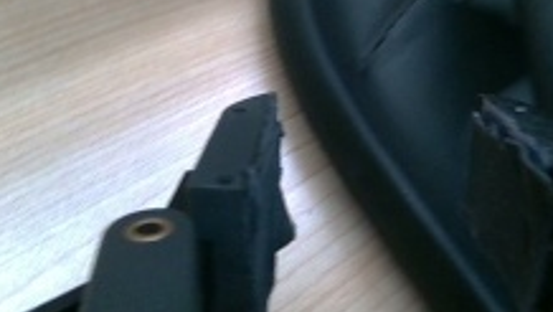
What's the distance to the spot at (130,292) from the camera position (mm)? About 64 mm from the camera.
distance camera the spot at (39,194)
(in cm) It's roughly 14.8 cm from the lens.
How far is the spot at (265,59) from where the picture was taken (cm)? 17.4 cm, roughly.
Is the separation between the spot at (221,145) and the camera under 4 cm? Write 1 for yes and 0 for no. 0
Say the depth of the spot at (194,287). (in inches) 2.6 in or so.
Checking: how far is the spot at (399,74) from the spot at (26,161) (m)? They're about 0.106 m apart.
